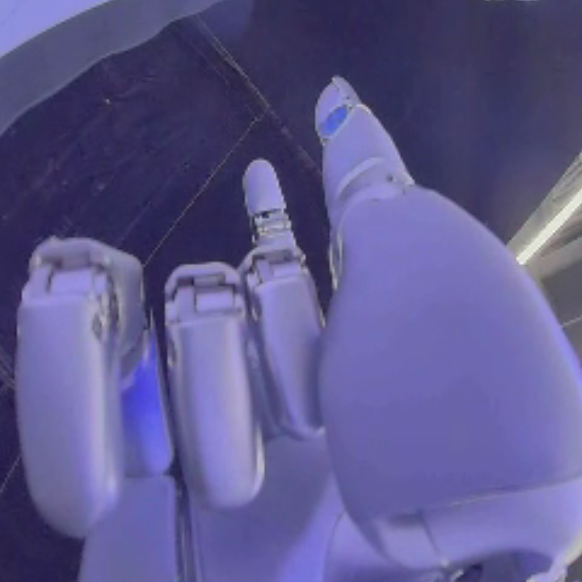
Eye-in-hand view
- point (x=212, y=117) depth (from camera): 86.2 cm.
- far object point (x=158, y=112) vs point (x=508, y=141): Point (x=508, y=141).
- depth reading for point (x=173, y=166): 78.2 cm.
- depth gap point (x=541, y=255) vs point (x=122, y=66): 164.7 cm.
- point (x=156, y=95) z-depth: 75.7 cm.
